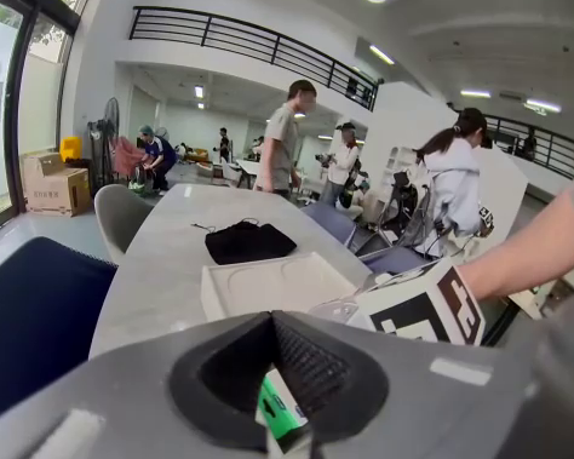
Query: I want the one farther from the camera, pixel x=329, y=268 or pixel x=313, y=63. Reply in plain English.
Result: In terms of distance to the camera, between pixel x=329, y=268 and pixel x=313, y=63 the larger belongs to pixel x=313, y=63.
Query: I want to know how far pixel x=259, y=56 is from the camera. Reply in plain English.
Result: Looking through the camera, pixel x=259, y=56 is about 2.67 meters away.
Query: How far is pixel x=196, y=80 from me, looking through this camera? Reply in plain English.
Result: Seen from the camera, pixel x=196, y=80 lies at a depth of 2.98 meters.
